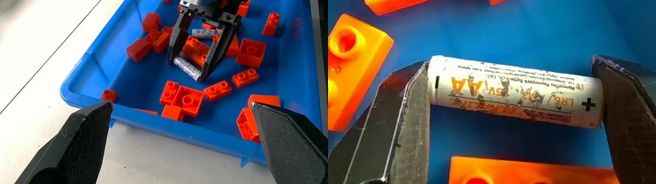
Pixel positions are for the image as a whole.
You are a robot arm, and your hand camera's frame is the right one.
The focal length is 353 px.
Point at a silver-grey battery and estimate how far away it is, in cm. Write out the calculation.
Position in the image: (513, 93)
Edges: (429, 79), (602, 104)
Span in the image = √((602 - 429)² + (104 - 79)²) = 175 px
Actual span ≈ 4.7 cm
Depth = focal length × actual span / span in the image = 353 × 4.7 / 175 = 9.5 cm
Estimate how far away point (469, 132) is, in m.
0.11
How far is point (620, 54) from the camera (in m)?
0.11
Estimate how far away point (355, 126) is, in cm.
6.9
